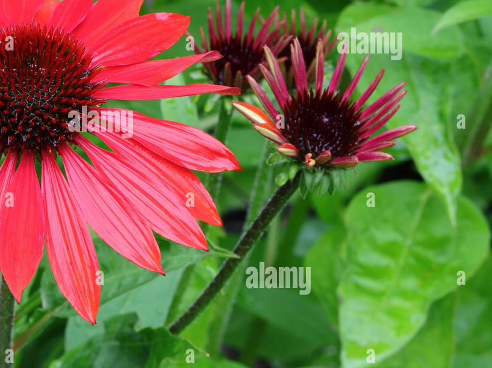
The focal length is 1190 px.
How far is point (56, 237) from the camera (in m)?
0.272
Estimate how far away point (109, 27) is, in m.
0.293
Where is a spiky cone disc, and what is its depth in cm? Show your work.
Position in the image: (322, 120)
Endpoints: (234, 101), (413, 130)
Apparent span = sqrt((413 - 234)^2 + (130 - 101)^2) = 181 px
Real span: about 4.3 cm
Depth = focal length * real span / apparent span = 1190 * 4.3 / 181 = 28.3 cm
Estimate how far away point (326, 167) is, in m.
0.278
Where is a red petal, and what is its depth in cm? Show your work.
Position in the image: (69, 244)
Endpoints: (46, 151), (90, 322)
Apparent span = sqrt((90 - 46)^2 + (322 - 151)^2) = 177 px
Real span: about 4.0 cm
Depth = focal length * real span / apparent span = 1190 * 4.0 / 177 = 26.9 cm
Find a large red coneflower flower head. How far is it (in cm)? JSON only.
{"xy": [22, 128], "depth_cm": 28.7}
